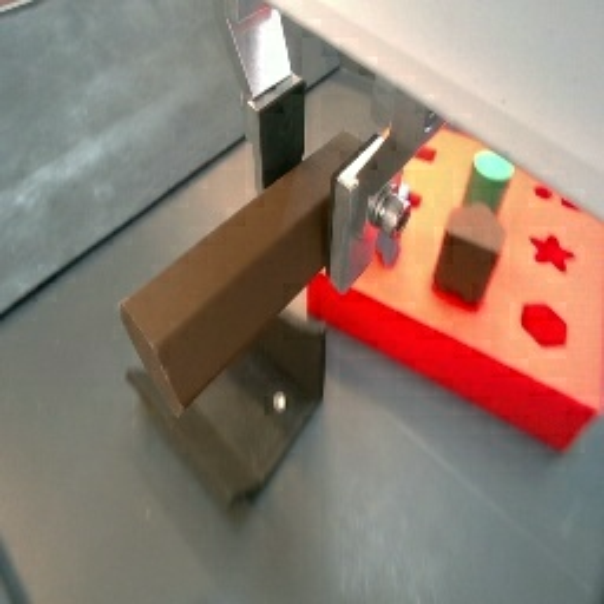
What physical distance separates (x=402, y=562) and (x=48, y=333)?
1.157ft

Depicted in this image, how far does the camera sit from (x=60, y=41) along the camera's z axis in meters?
0.418

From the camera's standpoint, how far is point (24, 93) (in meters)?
0.395

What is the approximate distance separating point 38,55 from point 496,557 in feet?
1.847

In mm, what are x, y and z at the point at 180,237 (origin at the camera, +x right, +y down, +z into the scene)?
(-133, -56, 426)

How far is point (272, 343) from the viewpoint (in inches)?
12.49

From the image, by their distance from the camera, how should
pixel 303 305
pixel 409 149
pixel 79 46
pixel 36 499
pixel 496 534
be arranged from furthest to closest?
pixel 79 46, pixel 303 305, pixel 36 499, pixel 496 534, pixel 409 149

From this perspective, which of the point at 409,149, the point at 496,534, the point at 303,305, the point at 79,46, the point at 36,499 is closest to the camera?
the point at 409,149

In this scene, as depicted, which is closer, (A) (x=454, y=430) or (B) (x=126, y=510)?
(B) (x=126, y=510)

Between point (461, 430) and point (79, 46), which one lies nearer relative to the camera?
point (461, 430)

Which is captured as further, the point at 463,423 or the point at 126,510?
the point at 463,423

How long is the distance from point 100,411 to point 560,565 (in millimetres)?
359

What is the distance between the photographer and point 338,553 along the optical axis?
0.833 feet

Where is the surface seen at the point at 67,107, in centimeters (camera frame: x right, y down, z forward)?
(-25.9, -16.6, 41.4)

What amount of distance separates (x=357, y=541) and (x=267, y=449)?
82mm

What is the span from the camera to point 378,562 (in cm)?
25.1

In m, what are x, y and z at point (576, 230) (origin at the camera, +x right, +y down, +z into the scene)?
(0.264, -0.051, 0.341)

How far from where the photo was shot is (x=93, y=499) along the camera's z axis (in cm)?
27.7

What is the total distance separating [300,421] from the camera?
0.299 metres

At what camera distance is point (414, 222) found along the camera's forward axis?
1.155 ft

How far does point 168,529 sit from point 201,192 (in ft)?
1.011

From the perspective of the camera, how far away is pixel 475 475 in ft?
0.914

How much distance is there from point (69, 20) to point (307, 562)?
500mm
